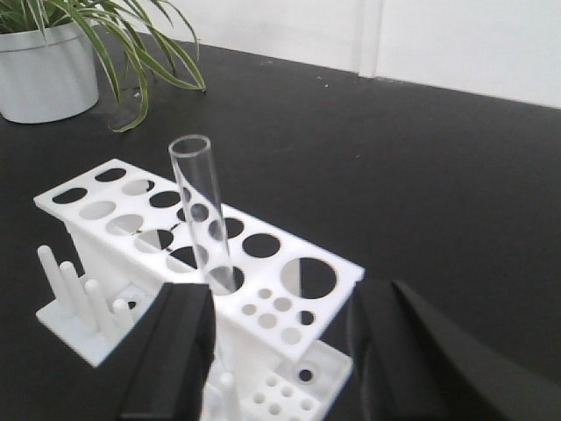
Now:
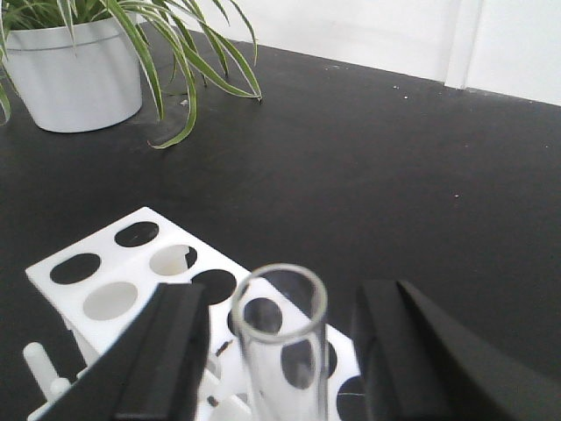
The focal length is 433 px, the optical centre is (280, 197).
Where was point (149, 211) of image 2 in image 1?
[117, 161]
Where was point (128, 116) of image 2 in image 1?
[87, 107]
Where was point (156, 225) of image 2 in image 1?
[124, 169]
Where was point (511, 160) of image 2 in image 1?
[402, 130]
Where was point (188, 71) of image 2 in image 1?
[139, 67]
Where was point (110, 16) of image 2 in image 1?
[69, 21]
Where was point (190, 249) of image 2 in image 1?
[149, 182]
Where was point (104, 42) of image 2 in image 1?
[64, 44]
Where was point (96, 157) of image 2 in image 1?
[62, 142]
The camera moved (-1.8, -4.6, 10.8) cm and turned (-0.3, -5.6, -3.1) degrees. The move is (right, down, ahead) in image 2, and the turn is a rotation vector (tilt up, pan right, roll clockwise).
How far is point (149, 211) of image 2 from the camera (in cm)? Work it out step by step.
Same point in image 1: (117, 161)
Lens distortion: small
Corrected for the turn = (117, 161) rotated by (0.3, 5.6, 3.1) degrees = (166, 152)
Parallax in y = 152 - 211 = -59 px
Pixels from centre = 152 - 197 = -45 px
Depth = (focal length * move down - pixels from centre * move ahead) / parallax = (433 * (-4.6) - (-45) * 10.8) / (-59) = (-1991.8 - (-486)) / (-59) = -1505.8 / (-59) = 25.5 cm
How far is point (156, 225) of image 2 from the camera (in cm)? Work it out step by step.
Same point in image 1: (124, 169)
Lens distortion: small
Corrected for the turn = (124, 169) rotated by (0.3, 5.6, 3.1) degrees = (172, 161)
Parallax in y = 161 - 225 = -64 px
Pixels from centre = 161 - 197 = -36 px
Depth = (focal length * move down - pixels from centre * move ahead) / parallax = (433 * (-4.6) - (-36) * 10.8) / (-64) = (-1991.8 - (-388.8)) / (-64) = -1603 / (-64) = 25.0 cm
